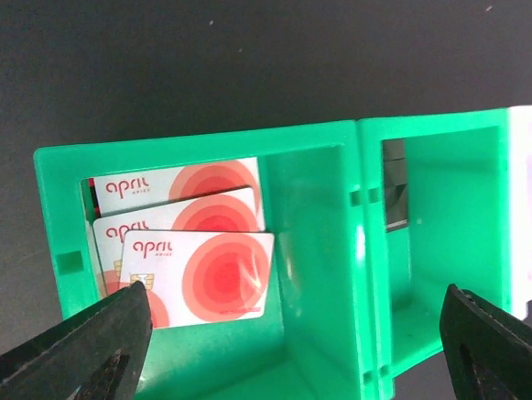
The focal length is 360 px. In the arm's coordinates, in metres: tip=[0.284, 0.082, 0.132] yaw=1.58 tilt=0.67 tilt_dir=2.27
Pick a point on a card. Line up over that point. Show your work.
Card: at (200, 276)
Spot straight below the gripper: (184, 236)
Error right in the picture ≈ 0.009 m
Error up in the picture ≈ -0.024 m
Picture right, in the arm's axes = (cos(yaw), sin(yaw)) = (cos(1.58), sin(1.58)) = (-0.009, 1.000)
Picture up, in the arm's axes = (-sin(yaw), cos(yaw)) = (-1.000, -0.009)
Move = error right * picture right + error up * picture up = 0.009 * (-0.009, 1.000) + (-0.024) * (-1.000, -0.009) = (0.024, 0.009) m
New position = tip + move = (0.284, 0.082) + (0.024, 0.009) = (0.308, 0.091) m
Length of the move = sqrt(0.024^2 + 0.009^2) = 0.026 m
Lined up before moving (within 0.02 m)? 0.026 >= 0.02, so no
